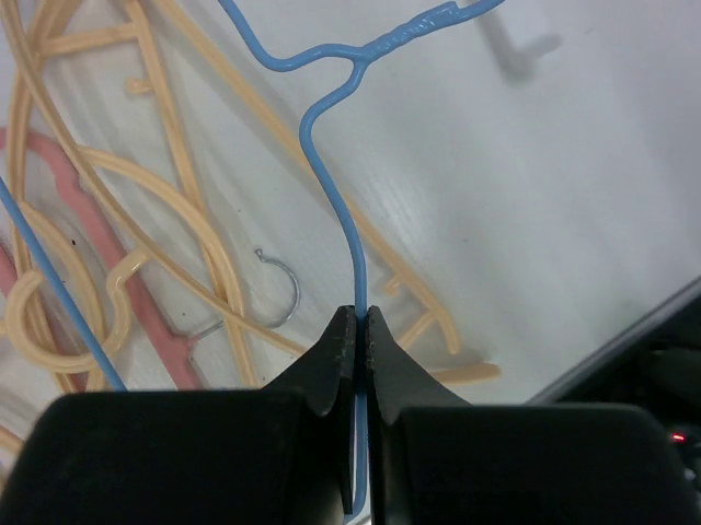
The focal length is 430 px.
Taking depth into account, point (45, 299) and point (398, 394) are 273 mm apart.
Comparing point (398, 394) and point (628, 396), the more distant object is point (628, 396).
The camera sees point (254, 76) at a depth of 282 mm.
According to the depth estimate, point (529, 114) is 311 mm from the camera.
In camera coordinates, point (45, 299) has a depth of 263 mm.
